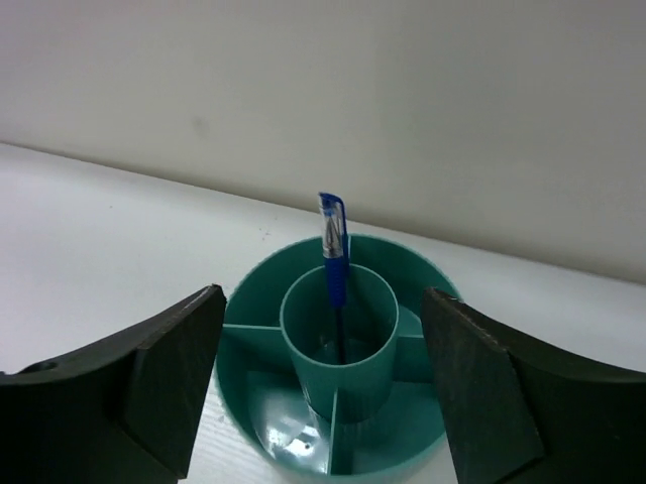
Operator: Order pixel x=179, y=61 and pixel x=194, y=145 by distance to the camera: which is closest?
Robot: Pixel x=179, y=61.
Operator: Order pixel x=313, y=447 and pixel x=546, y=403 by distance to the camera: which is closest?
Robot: Pixel x=546, y=403.
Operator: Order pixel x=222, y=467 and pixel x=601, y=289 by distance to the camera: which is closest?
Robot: Pixel x=222, y=467.
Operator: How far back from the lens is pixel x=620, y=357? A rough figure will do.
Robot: ~30 centimeters.
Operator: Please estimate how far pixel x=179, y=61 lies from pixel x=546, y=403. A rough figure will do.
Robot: ~37 centimeters.
